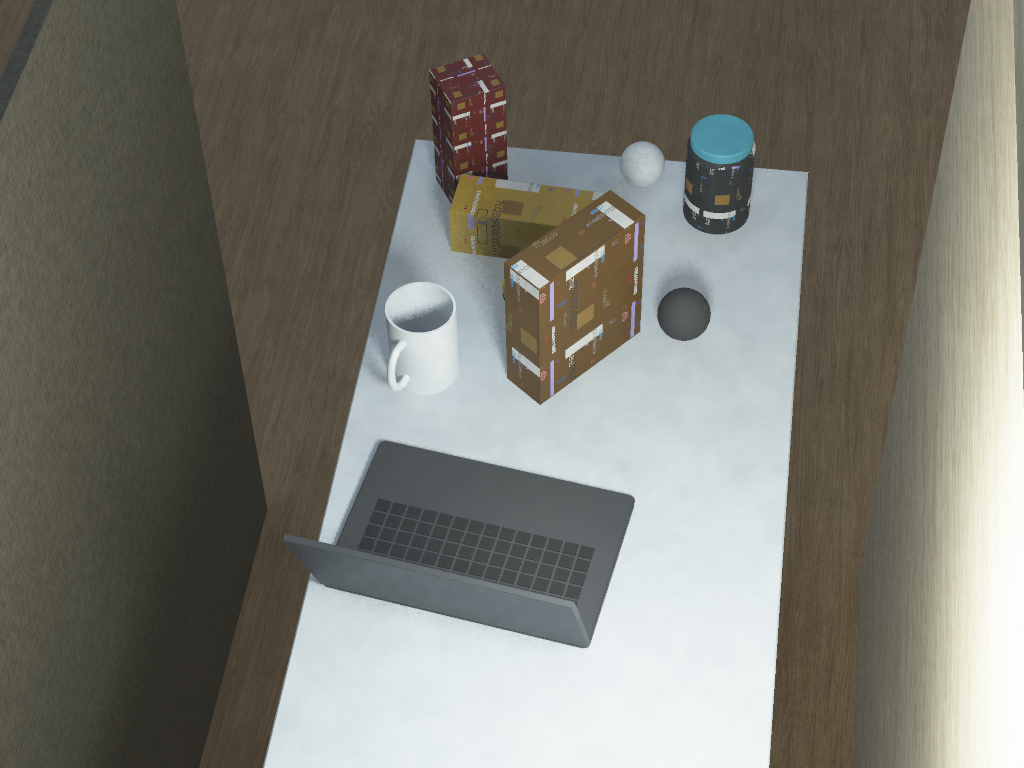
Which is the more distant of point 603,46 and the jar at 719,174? Point 603,46 is more distant.
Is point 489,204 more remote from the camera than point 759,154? No
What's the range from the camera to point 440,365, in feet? Maybe 8.2 ft.
